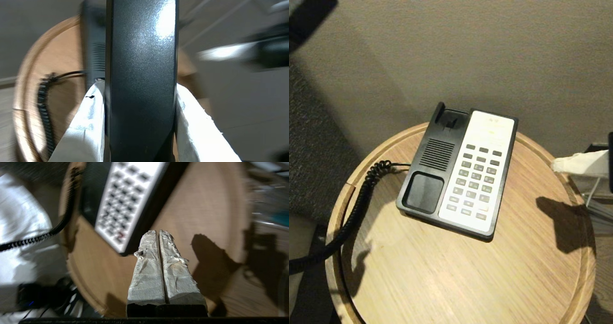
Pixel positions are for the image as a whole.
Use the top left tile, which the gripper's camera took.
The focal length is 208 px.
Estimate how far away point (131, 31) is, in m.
0.106
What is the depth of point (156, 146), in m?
0.111
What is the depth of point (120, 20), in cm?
10.6
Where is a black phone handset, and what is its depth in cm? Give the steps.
Position in the image: (142, 76)
Endpoints: (106, 91), (174, 93)
Size in the image = sqrt((174 - 106)^2 + (93 - 91)^2) = 68 px
Physical size: about 3.5 cm
Distance = focal length * physical size / size in the image = 208 * 3.5 / 68 = 10.7 cm
